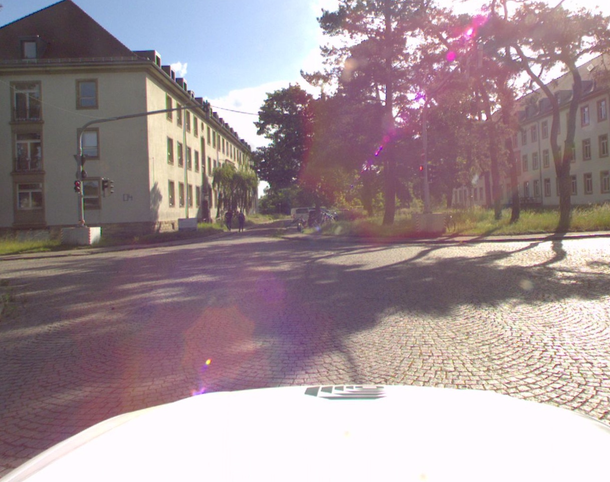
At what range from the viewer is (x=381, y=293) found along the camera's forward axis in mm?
8562

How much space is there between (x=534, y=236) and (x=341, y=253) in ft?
30.3

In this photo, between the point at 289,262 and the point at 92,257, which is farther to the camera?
the point at 92,257

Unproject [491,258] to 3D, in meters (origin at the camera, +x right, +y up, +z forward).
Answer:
(5.14, -0.48, 13.06)

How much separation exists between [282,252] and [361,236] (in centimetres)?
836

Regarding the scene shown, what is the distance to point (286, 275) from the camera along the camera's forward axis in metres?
11.4

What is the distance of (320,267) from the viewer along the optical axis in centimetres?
1290

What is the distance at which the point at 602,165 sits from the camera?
150 feet

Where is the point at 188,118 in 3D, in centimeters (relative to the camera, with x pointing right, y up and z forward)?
(-1088, 1152, 4612)

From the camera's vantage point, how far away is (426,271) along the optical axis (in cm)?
1110

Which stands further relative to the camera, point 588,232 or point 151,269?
point 588,232

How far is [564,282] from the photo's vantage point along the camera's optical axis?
8.98 meters

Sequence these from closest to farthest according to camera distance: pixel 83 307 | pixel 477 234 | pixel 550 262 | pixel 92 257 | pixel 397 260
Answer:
pixel 83 307, pixel 550 262, pixel 397 260, pixel 92 257, pixel 477 234

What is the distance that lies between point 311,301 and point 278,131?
41280 millimetres

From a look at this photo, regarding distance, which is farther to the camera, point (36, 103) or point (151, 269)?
point (36, 103)

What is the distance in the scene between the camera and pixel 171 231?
3955 centimetres

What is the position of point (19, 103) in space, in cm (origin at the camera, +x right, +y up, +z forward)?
(-2073, 1003, 3641)

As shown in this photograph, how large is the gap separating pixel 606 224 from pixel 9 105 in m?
37.8

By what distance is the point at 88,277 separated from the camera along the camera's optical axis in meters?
13.0

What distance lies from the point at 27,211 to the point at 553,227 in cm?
3349

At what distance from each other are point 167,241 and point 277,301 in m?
24.9

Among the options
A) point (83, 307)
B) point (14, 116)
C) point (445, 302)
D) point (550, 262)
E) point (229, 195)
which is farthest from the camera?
point (229, 195)

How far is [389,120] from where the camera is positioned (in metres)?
30.9
